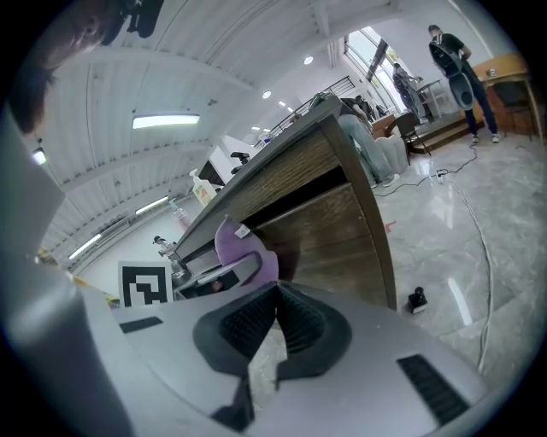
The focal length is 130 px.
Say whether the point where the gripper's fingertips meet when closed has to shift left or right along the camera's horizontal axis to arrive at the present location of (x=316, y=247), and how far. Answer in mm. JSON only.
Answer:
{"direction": "right", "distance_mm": 75}

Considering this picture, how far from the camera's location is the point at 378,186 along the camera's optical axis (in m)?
1.434

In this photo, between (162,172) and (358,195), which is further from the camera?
(162,172)

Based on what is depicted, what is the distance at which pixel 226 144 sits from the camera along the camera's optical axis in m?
3.097

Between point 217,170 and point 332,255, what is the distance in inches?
176.50

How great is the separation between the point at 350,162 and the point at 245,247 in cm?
19.4

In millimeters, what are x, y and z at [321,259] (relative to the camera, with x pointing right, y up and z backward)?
(81, -73, -216)

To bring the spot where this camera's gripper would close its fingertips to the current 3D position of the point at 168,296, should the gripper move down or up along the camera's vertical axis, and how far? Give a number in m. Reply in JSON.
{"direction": "down", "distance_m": 0.029}

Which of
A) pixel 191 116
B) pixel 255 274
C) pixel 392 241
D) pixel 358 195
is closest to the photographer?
pixel 358 195

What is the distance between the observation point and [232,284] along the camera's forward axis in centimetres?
16.0

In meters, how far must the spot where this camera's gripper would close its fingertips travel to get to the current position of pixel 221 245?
0.119

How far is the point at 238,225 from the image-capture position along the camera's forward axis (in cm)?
20.7

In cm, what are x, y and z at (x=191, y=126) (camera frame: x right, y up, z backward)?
(-192.9, 211.8, -228.2)

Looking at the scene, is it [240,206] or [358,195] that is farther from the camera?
[240,206]

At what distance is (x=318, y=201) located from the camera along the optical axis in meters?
0.168

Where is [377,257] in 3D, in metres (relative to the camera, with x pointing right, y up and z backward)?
(0.160, -0.061, -0.170)

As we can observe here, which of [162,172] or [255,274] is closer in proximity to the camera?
[255,274]

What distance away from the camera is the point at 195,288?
0.422 ft

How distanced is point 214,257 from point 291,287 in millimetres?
357

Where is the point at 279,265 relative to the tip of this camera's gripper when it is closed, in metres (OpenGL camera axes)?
(0.015, -0.046, -0.161)

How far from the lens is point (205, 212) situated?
0.261 metres

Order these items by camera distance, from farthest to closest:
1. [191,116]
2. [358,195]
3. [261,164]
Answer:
1. [191,116]
2. [261,164]
3. [358,195]

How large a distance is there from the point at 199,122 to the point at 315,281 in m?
3.657

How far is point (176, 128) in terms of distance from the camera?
200.1 centimetres

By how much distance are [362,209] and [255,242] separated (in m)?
0.171

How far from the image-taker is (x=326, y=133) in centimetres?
12.3

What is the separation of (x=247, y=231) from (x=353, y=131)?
170.4 cm
